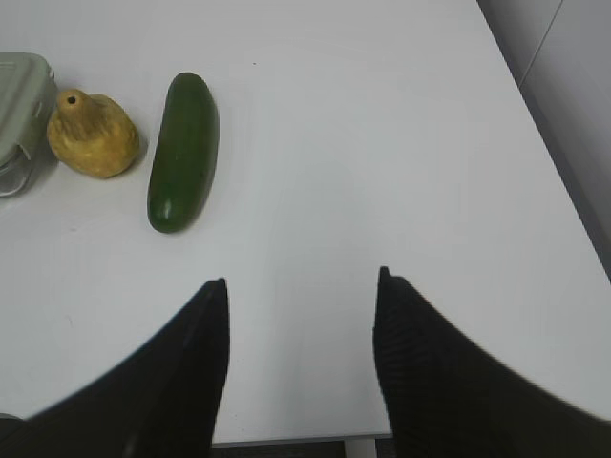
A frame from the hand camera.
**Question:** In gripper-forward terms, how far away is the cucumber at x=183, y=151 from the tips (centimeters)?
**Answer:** 28.9 cm

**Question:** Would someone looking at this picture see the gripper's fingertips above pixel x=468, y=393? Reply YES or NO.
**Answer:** YES

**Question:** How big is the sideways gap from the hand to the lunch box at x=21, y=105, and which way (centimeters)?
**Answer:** left 22.9 cm

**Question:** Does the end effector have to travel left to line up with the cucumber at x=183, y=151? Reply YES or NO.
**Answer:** YES

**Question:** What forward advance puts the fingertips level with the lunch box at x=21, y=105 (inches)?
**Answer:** 11.9 in

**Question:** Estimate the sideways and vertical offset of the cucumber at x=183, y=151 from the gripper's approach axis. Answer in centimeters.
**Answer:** left 9.6 cm / down 4.5 cm

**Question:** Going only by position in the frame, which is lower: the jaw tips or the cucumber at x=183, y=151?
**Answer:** the jaw tips

